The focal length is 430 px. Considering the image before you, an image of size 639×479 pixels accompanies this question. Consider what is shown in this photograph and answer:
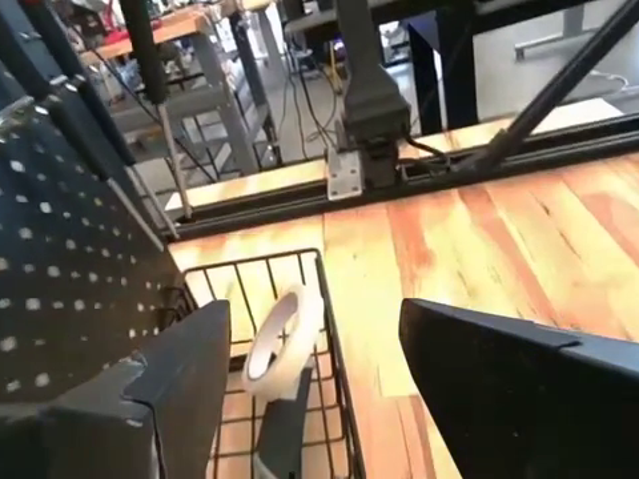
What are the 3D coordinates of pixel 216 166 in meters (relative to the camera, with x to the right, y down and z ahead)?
(-0.603, -0.423, 2.480)

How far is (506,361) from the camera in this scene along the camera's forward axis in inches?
2.84

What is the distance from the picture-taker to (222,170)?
2.435m

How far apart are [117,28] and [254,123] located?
804 mm

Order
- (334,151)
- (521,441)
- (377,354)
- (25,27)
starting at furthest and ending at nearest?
(334,151), (377,354), (25,27), (521,441)

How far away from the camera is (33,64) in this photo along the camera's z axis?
0.193 m

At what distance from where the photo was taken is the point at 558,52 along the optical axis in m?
2.980

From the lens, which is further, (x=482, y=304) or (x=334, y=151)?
(x=334, y=151)

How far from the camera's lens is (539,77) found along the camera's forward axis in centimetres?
273.3

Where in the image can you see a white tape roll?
(284,338)

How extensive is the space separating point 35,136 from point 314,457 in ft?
0.955

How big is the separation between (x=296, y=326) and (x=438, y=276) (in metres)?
0.222

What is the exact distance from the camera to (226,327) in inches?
3.61

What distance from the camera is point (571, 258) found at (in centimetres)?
46.5

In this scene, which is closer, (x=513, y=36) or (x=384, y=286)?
(x=384, y=286)

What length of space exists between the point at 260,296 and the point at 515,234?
12.11 inches

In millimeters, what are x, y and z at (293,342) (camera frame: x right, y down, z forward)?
(-20, 77, 319)

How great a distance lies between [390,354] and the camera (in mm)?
419
